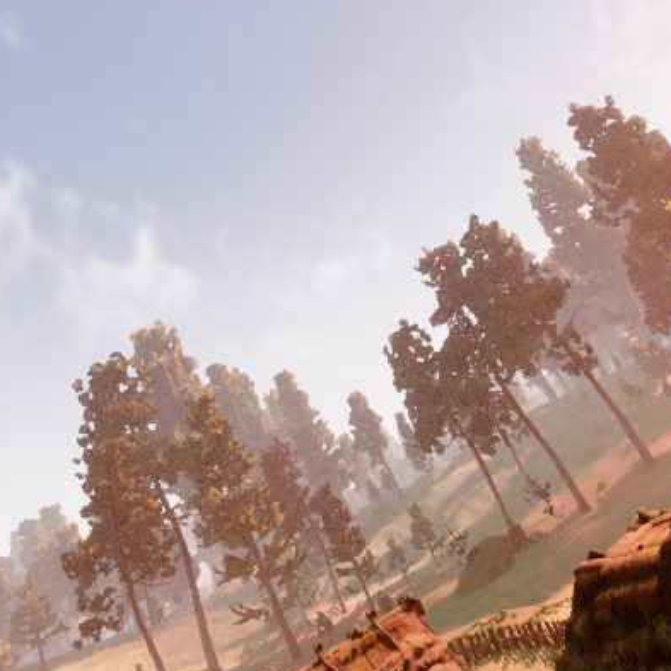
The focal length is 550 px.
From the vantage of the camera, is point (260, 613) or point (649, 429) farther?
point (649, 429)

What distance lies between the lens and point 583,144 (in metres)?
70.4

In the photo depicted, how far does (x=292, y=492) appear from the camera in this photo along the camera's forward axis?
77424mm

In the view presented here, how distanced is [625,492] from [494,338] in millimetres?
22017

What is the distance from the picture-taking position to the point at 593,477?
229 feet

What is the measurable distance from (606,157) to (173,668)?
8778 cm

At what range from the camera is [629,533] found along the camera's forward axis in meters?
12.3

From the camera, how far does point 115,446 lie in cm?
6802

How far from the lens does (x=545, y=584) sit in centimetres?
3937

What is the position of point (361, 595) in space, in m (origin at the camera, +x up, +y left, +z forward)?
(-37.27, -4.26, 79.77)

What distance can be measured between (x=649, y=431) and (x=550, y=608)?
173ft

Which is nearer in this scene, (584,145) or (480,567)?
(480,567)

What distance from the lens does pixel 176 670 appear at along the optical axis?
76.9 meters

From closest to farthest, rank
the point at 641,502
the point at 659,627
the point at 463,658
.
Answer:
the point at 659,627, the point at 463,658, the point at 641,502

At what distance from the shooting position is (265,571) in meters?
66.2

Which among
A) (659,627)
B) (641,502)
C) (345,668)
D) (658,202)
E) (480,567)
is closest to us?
(659,627)

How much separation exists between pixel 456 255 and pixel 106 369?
4844 centimetres

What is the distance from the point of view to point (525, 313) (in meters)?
64.8

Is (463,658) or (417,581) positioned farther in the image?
(417,581)

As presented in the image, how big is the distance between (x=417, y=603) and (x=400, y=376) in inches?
1992

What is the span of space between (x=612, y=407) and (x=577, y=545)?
69.7 ft

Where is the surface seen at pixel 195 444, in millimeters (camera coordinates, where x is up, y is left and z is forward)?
(-13414, 16590, 71428)

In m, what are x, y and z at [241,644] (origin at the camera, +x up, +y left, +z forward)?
(-44.33, 12.70, 82.60)
